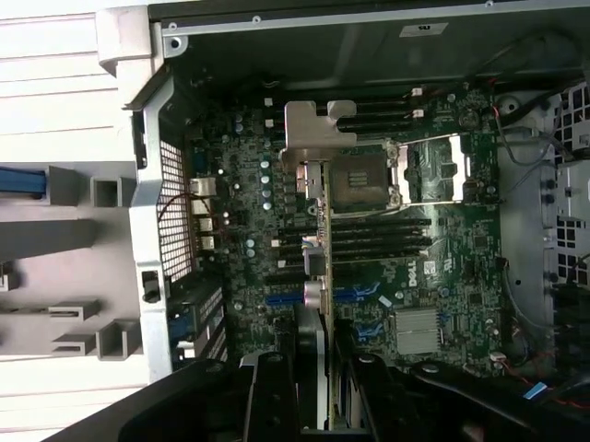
Looking at this photo, what's the depth of the point at 346,78?
0.341 m
What's the depth of the point at 493,300 in this frame?
0.370 m
is the motherboard located at 452,275 nearer to camera compared to the gpu located at 318,139
Answer yes or no.
No
For my depth test, please say which of the point at 537,48 and the point at 536,309 is the farther object.
The point at 536,309
In this picture, how far from the camera is the point at 310,363?
0.133 m
